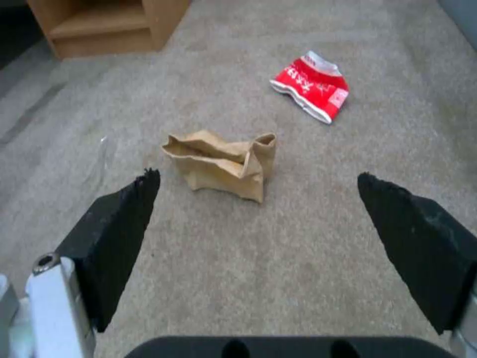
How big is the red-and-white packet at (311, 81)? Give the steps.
Real span: about 14.9 cm
Edges: (289, 65), (343, 104)
Span in the image = sqrt((343 - 289)^2 + (104 - 65)^2) = 67 px
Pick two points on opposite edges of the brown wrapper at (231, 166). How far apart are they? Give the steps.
Real span: about 15.9 cm
Edges: (175, 164), (272, 168)
Span in the image = sqrt((272 - 175)^2 + (168 - 164)^2) = 97 px
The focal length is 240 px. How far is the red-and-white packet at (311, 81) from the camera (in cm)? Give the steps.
Distance from the camera = focal length * real span / span in the image = 240 * 14.9 / 67 = 53.4 cm
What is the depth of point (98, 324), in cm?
7.7
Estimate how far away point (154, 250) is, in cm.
37.1
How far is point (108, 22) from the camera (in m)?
0.78
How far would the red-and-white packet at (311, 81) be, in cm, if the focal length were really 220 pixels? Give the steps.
Distance from the camera = focal length * real span / span in the image = 220 * 14.9 / 67 = 48.9 cm
